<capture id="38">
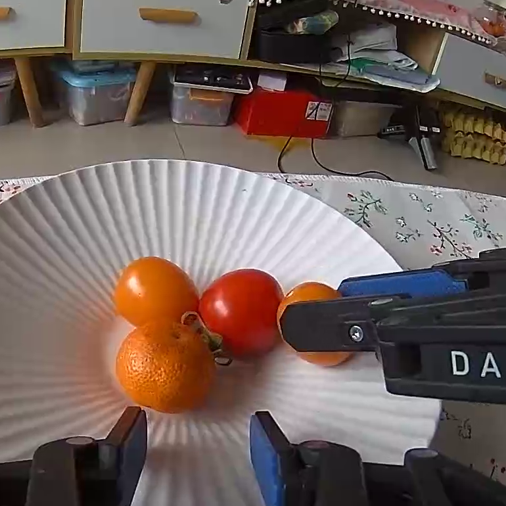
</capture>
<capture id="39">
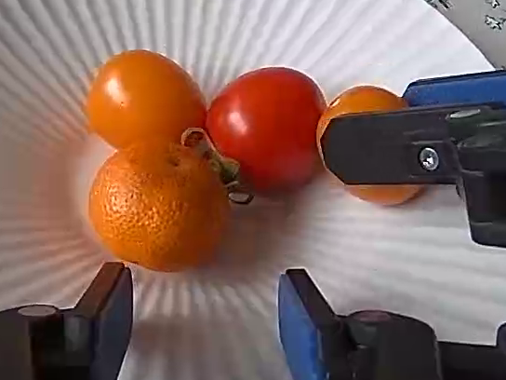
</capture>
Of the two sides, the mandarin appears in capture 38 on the left.
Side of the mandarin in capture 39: left.
